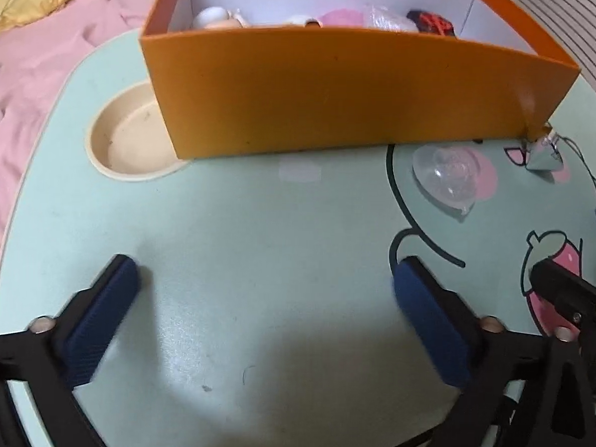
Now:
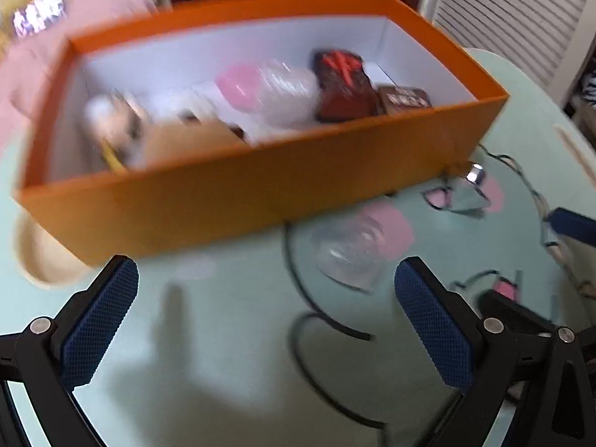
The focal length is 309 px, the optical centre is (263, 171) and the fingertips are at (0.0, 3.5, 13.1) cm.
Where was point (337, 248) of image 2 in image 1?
[439, 169]
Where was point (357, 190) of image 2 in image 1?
[451, 125]
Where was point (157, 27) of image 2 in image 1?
out of view
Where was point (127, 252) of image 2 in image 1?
[227, 143]
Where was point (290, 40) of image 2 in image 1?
out of view
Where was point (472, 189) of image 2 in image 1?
[548, 151]
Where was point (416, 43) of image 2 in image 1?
[500, 19]
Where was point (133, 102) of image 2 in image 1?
[240, 18]
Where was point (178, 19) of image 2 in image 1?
out of view
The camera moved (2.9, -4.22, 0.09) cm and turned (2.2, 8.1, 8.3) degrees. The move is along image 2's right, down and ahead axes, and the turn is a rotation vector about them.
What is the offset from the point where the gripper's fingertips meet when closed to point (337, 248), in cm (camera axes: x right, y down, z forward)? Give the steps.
Match in image 1: (439, 169)
Lens distortion: noticeable, but triangulation still works here
With the camera's turn undone = (439, 169) rotated by (-2.2, -8.1, -8.3) degrees = (384, 160)
Shift in y = 160 − 248 = -88 px
Pixels from centre = 160 − 171 = -11 px
Depth = (focal length × move down − pixels from centre × move ahead) / shift = (309 × (-4.22) − (-11) × 0.09) / (-88) = (-1303.98 − (-0.99)) / (-88) = -1302.99 / (-88) = 14.8 cm
Right of the camera ≈ 3.7 cm
Down from the camera ≈ 3.8 cm
Offset = (right, down, depth) − fingertips = (3.7, 3.8, 14.8) − (0.0, 3.5, 13.1) = (3.7, 0.3, 1.7) cm
Between the fingers? no
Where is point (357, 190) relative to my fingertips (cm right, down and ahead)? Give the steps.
Match in image 1: (451, 125)
Lens distortion: too large to triangulate
Depth ≈ 14.9 cm
Right of the camera ≈ 4.7 cm
Down from the camera ≈ 0.9 cm
Offset = (right, down, depth) − fingertips = (4.7, 0.9, 14.9) − (0.0, 3.5, 13.1) = (4.7, -2.6, 1.8) cm
Between the fingers? no
